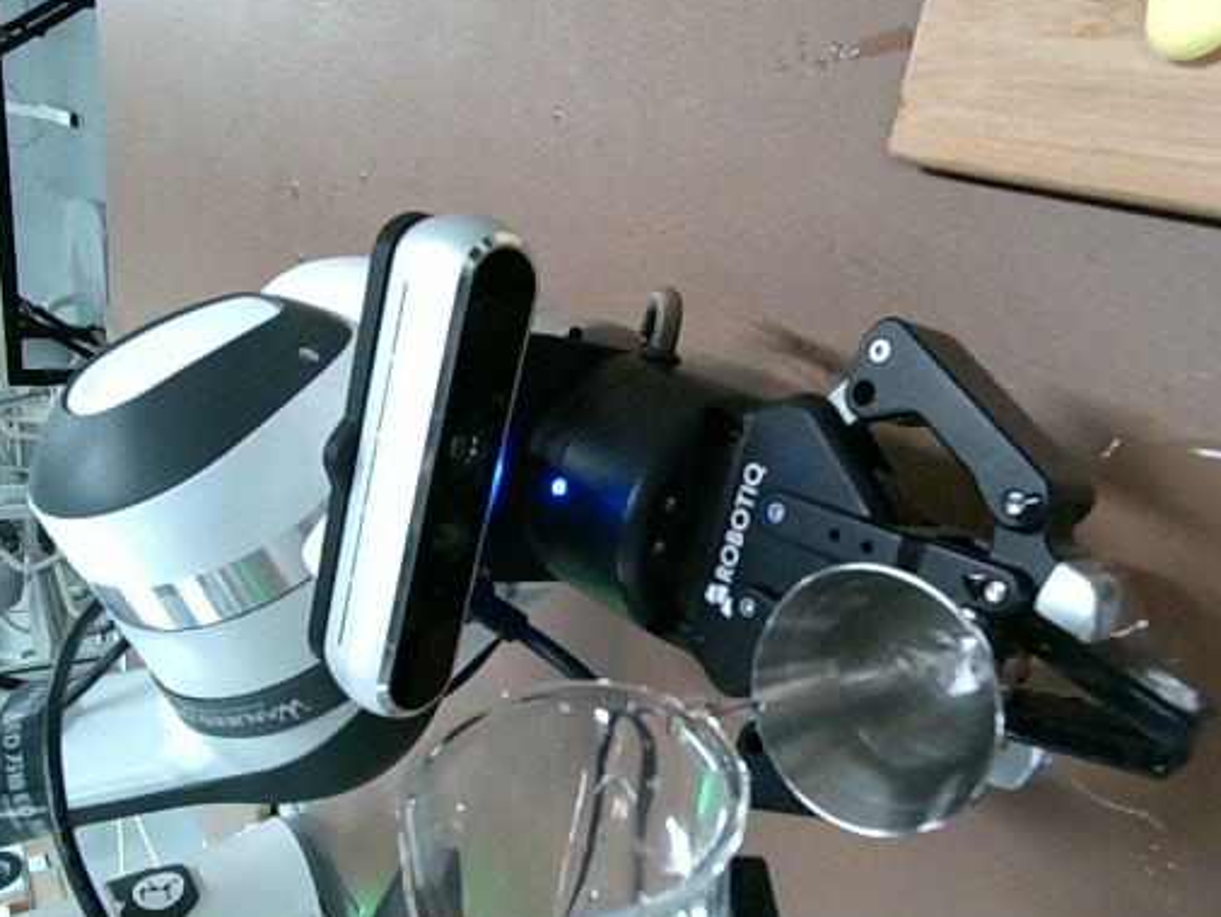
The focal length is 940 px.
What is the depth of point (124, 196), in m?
1.017
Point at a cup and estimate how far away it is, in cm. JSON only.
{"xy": [575, 821], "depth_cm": 16.3}
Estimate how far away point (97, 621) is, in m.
0.350
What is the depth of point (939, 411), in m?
0.213
